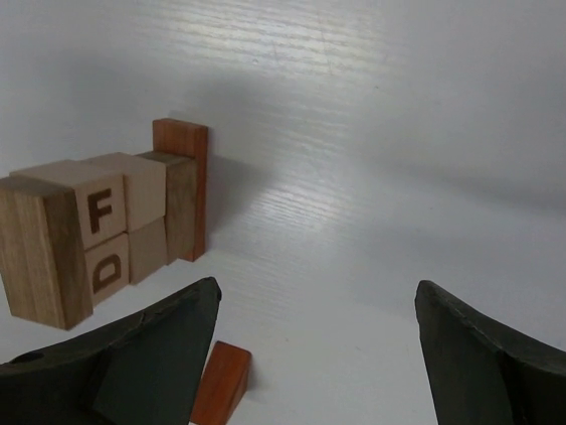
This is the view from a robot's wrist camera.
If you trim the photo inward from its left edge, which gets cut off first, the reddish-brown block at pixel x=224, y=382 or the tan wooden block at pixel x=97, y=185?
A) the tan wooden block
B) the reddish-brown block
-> A
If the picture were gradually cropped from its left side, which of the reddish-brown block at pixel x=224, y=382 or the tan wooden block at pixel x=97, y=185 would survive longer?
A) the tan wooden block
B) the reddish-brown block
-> B
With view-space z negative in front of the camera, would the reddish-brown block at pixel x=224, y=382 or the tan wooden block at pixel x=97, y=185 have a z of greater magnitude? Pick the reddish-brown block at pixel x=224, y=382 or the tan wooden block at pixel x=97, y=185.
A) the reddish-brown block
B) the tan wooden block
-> A
